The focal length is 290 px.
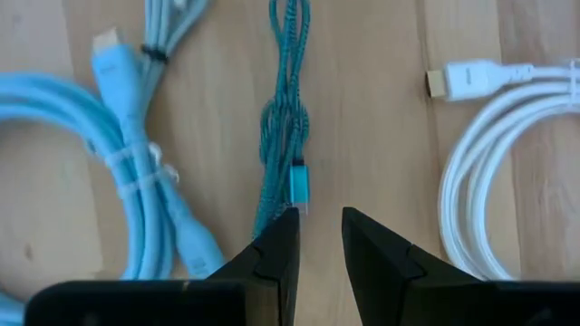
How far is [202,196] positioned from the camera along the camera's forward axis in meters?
0.161

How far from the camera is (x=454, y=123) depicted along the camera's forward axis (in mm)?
168

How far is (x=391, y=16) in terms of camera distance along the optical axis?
0.164 meters

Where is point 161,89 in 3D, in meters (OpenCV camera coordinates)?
(-0.070, -0.041, 0.158)

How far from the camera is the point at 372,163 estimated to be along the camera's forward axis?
0.544 feet

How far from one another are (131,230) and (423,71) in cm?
17.3

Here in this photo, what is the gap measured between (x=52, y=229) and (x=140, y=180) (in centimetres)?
7.2

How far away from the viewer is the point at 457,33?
6.53 inches

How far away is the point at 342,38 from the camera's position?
0.533 feet

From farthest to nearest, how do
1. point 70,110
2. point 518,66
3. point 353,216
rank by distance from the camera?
1. point 518,66
2. point 70,110
3. point 353,216

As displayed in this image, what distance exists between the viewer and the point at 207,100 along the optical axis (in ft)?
0.523

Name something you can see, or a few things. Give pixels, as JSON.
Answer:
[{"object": "teal braided USB cable", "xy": [283, 127]}]

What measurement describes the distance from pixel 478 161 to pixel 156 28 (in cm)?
17.9

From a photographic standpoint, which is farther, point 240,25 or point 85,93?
point 240,25

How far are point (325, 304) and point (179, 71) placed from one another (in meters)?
0.153

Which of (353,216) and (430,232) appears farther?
(430,232)

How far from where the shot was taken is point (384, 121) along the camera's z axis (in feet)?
0.542

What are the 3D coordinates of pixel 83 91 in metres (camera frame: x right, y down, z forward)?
(-0.099, -0.036, 0.138)
